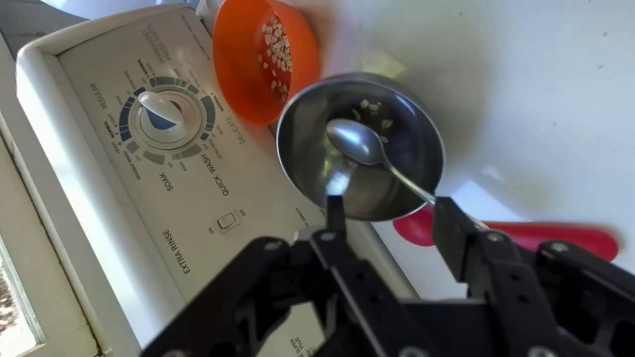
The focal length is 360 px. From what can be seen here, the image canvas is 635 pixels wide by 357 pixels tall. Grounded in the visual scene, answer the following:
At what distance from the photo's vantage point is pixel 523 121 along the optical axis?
0.784 feet

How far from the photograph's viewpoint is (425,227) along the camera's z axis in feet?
0.97

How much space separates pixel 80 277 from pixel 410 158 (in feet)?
1.45

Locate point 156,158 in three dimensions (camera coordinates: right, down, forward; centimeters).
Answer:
(-15.7, -2.0, 34.9)

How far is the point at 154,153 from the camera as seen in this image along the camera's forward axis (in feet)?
1.15

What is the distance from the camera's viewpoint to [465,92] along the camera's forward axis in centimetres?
25.9

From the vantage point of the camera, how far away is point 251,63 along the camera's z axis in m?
0.37

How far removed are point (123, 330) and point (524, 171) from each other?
18.78 inches

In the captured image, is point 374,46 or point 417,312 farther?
point 374,46

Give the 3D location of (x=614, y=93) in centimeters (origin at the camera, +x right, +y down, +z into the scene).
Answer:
(16.5, -4.8, 20.4)

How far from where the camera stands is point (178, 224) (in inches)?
13.15

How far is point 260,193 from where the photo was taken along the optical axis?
35.4cm

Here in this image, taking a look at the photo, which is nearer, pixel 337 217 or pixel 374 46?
pixel 337 217

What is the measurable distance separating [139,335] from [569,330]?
0.34 m

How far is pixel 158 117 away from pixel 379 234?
9.43 inches

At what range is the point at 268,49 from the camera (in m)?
0.36

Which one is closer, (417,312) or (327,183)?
(417,312)

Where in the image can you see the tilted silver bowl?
(303,144)
